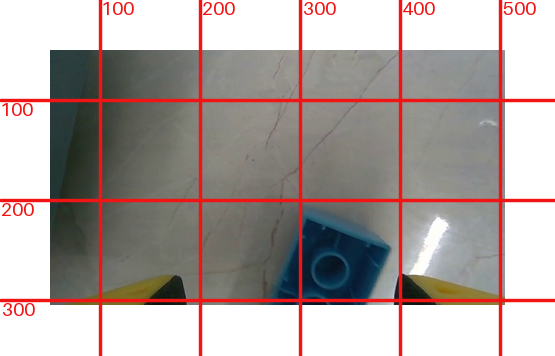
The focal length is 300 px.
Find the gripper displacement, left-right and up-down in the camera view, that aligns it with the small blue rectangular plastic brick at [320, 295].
0.4 inches to the right / 0.3 inches down
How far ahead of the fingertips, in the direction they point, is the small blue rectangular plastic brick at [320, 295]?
0.2 inches
